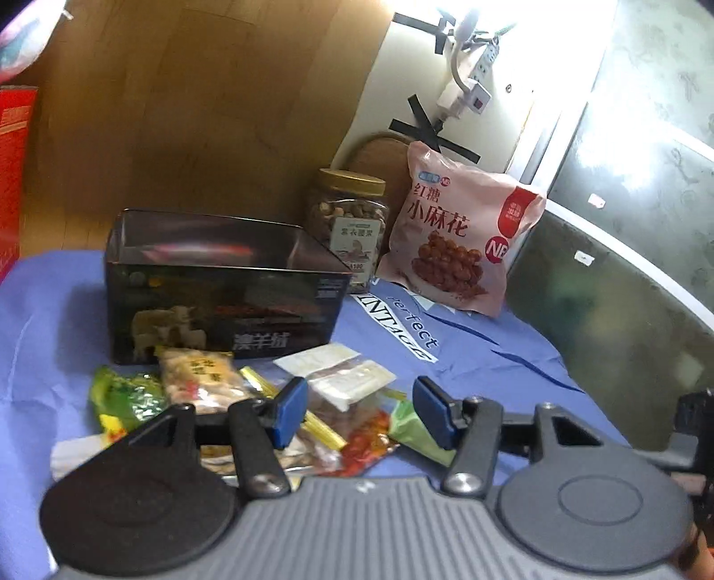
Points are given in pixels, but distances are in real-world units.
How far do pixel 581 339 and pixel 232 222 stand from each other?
62.6 cm

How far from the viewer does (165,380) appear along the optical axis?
0.186m

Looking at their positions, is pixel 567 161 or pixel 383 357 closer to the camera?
pixel 383 357

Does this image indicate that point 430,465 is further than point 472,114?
No

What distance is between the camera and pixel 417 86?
0.431 meters

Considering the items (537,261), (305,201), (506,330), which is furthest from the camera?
(537,261)

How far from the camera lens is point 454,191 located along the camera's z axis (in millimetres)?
461

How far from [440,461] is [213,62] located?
0.449m

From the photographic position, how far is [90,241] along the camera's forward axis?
0.301m

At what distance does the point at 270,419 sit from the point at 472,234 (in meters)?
0.442

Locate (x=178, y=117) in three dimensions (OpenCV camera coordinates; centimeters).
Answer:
(-21.3, -21.5, 29.0)

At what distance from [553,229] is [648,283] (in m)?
0.229

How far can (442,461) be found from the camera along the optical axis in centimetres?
22.0

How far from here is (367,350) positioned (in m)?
0.341

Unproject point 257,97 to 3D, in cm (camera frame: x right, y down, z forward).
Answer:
(-12.8, -24.8, 32.3)

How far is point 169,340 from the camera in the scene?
0.706 feet

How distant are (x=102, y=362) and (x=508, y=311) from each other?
616 mm

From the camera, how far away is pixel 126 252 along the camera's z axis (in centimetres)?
25.4

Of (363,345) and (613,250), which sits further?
(613,250)

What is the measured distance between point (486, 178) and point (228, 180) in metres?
0.370

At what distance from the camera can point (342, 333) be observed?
356 mm

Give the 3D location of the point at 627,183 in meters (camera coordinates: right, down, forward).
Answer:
(0.496, -0.233, 0.449)

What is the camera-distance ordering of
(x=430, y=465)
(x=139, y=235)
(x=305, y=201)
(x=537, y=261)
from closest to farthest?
1. (x=430, y=465)
2. (x=139, y=235)
3. (x=305, y=201)
4. (x=537, y=261)
